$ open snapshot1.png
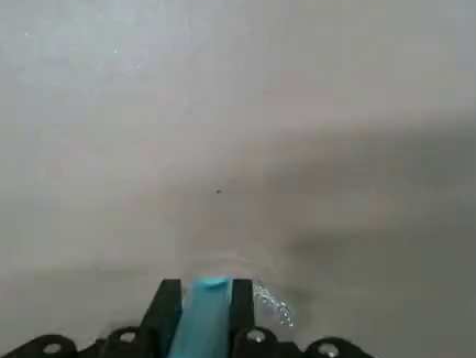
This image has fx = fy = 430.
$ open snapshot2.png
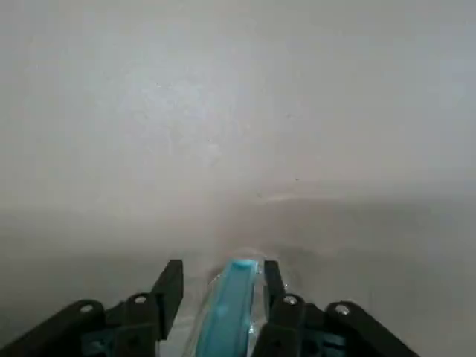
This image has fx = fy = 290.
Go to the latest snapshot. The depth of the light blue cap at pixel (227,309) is 6.0 in.
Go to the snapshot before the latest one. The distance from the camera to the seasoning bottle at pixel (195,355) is 5.5 in.
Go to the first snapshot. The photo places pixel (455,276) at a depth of 10.0 in.
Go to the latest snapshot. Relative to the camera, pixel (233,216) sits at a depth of 9.9 in.
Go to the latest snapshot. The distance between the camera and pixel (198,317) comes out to 10.4 in.
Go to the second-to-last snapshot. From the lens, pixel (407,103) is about 9.2 in away.
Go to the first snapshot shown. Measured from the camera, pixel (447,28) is 8.8 in away.
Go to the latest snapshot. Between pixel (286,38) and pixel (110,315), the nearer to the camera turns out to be pixel (110,315).
